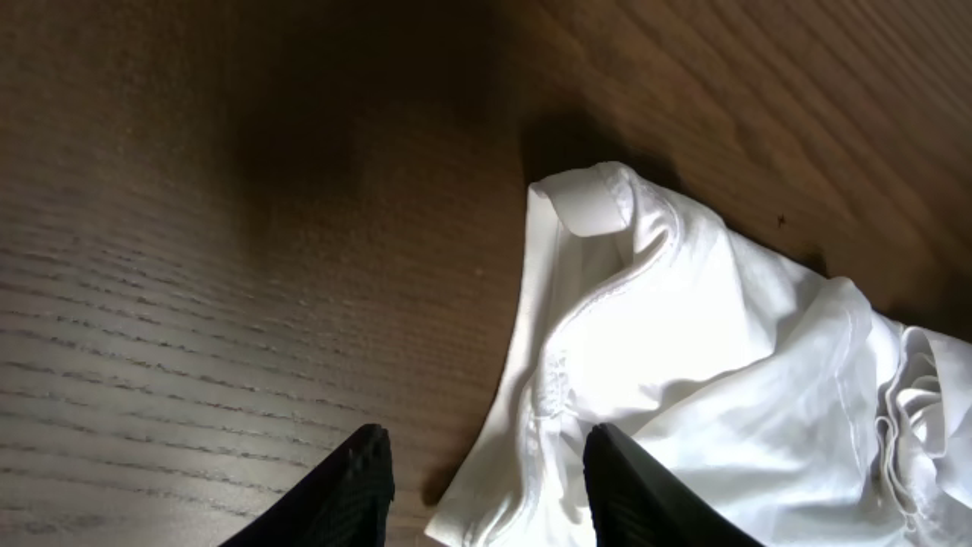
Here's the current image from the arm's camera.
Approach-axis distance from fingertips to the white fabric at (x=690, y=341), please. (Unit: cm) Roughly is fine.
8
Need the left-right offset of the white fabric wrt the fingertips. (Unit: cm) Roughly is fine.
7 to the right
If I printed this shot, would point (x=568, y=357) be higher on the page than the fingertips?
yes
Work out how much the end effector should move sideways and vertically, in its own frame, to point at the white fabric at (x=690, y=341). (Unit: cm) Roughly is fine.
7 to the right / 3 down
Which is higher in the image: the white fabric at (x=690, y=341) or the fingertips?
the white fabric at (x=690, y=341)
